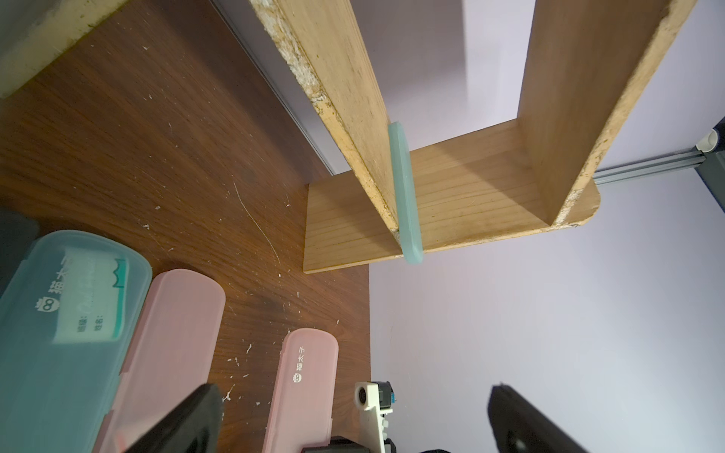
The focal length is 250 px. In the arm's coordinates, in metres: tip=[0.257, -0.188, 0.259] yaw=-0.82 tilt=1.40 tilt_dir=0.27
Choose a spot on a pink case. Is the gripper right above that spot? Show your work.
Pink case: pixel (300, 414)
Going straight down, the gripper lands at: (13, 410)
Error right in the picture ≈ 0.206 m
Error up in the picture ≈ 0.004 m
Picture right, in the arm's axes = (cos(yaw), sin(yaw)) = (cos(-0.82), sin(-0.82)) = (0.682, -0.731)
Picture up, in the arm's axes = (-sin(yaw), cos(yaw)) = (0.731, 0.682)
Move = error right × picture right + error up × picture up = 0.206 × (0.682, -0.731) + 0.004 × (0.731, 0.682) = (0.143, -0.148) m
Goal = tip + move = (0.257, -0.188) + (0.143, -0.148) = (0.400, -0.336) m
Distance to move = √(0.143² + (-0.148)²) = 0.206 m
Lined up (within 0.02 m)? 0.206 ≥ 0.02, so no
